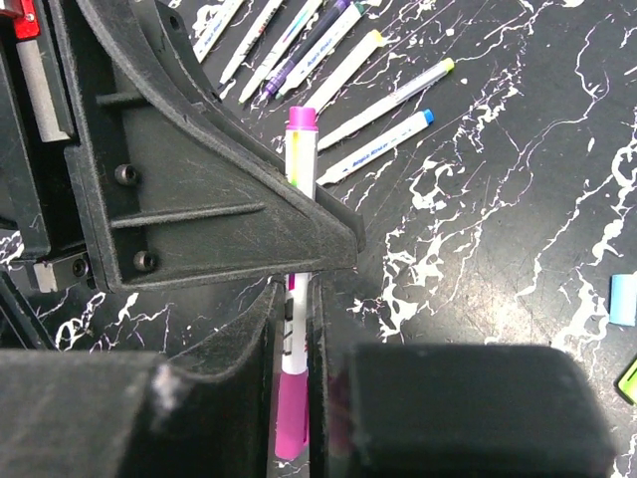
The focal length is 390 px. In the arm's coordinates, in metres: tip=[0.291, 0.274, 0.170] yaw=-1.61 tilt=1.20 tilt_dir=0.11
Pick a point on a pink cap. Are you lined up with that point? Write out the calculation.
Pink cap: pixel (292, 418)
Where the gripper would land if lowered vertically: (297, 286)
Error right in the image ≈ -0.012 m
Error up in the image ≈ -0.050 m
Image right, in the arm's axes = (cos(yaw), sin(yaw)) = (cos(-1.61), sin(-1.61)) = (-0.039, -0.999)
Image up, in the arm's axes = (-sin(yaw), cos(yaw)) = (0.999, -0.039)
Move = error right × image right + error up × image up = -0.012 × (-0.039, -0.999) + (-0.050) × (0.999, -0.039) = (-0.049, 0.014) m
Target = tip + move = (0.291, 0.274) + (-0.049, 0.014) = (0.242, 0.288) m
Length of the move = √((-0.049)² + 0.014²) = 0.051 m
Lined up (within 0.02 m)? 0.051 ≥ 0.02, so no
